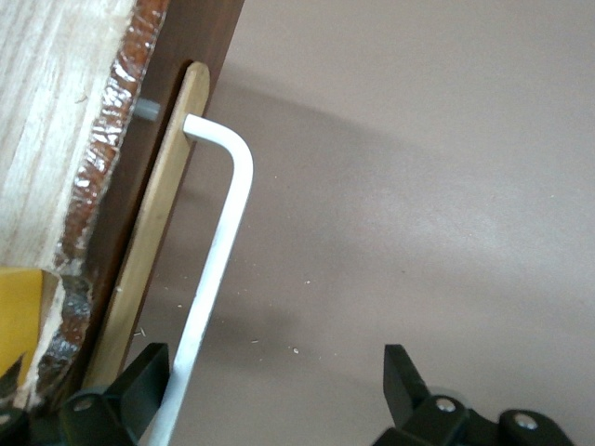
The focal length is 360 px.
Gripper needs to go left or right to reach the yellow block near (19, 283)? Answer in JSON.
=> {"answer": "left"}
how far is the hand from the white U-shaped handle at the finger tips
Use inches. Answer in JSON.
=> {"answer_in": 4.3}
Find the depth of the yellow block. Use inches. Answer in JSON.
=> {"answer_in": 4.5}
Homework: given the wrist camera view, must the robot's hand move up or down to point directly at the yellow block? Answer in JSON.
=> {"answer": "up"}
